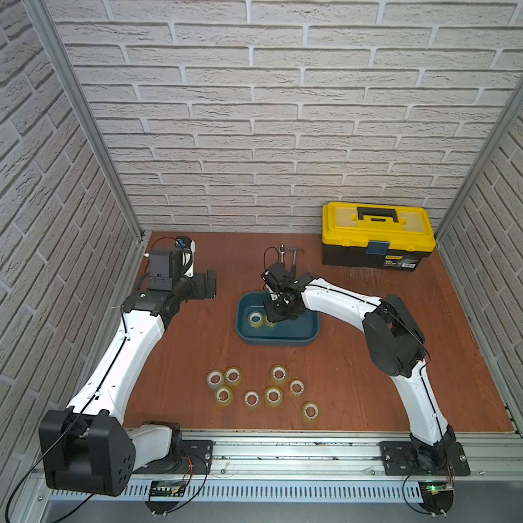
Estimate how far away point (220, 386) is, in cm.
85.4
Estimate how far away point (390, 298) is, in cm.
59.5
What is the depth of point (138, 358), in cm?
49.1
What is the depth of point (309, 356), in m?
0.925
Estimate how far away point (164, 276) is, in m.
0.608
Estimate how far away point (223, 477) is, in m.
0.734
